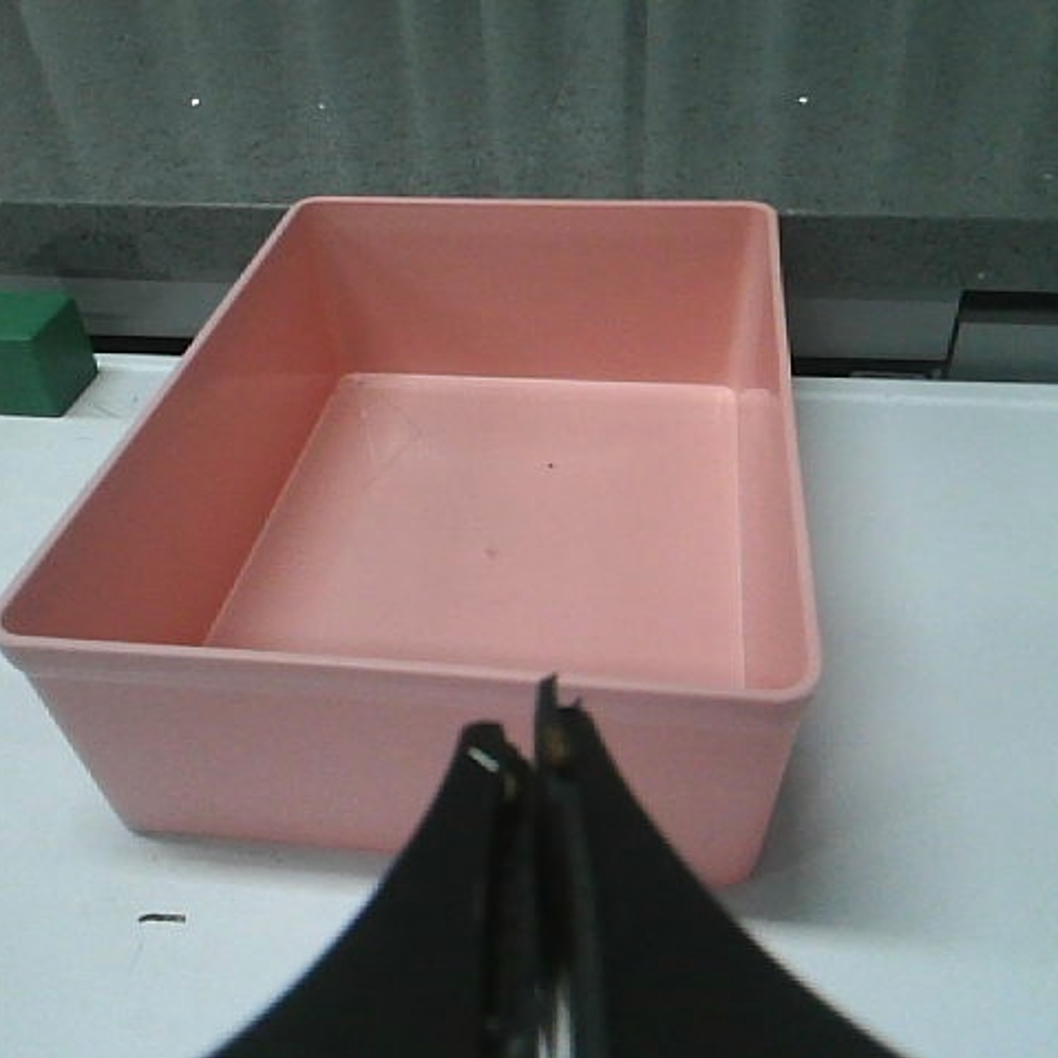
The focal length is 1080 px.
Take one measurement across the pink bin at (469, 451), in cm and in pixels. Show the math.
Actual span: about 23.6 cm
Opposite edges: (53, 534), (806, 544)
Span in pixels = sqrt((806 - 53)^2 + (544 - 534)^2) = 753 px
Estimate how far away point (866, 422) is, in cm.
55.4
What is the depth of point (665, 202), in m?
0.526
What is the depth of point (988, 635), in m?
0.436
